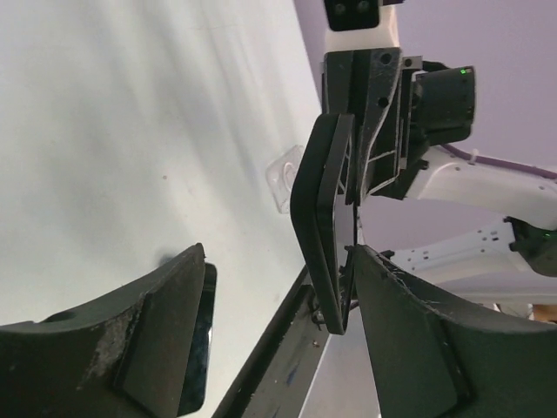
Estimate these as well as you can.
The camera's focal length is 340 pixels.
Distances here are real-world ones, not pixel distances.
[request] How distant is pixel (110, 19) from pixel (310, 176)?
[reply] About 28.4 cm
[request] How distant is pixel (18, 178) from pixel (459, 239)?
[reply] About 53.7 cm
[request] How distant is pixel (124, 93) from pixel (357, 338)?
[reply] About 72.9 cm
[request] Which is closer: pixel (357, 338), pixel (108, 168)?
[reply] Pixel (108, 168)
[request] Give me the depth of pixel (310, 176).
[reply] About 14.0 cm
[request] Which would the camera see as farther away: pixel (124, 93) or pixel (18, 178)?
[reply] Pixel (124, 93)
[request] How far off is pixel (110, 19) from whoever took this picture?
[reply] About 30.6 cm
